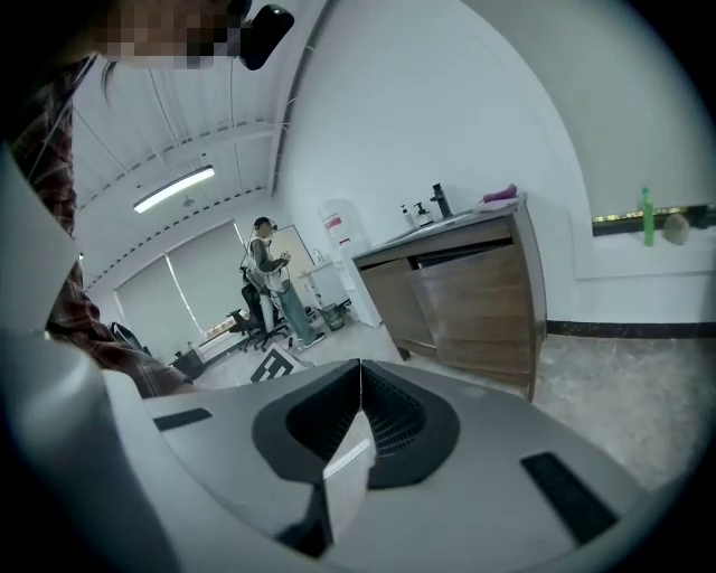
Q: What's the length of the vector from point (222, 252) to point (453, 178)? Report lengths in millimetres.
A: Estimated: 4320 millimetres.
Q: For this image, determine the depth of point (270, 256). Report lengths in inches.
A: 67.9 inches from the camera.
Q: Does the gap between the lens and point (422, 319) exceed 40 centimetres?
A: yes
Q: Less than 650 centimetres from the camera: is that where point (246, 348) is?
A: yes
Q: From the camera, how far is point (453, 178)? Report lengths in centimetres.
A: 74.6 centimetres.
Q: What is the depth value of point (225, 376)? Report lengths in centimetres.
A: I'd estimate 197.2 centimetres.
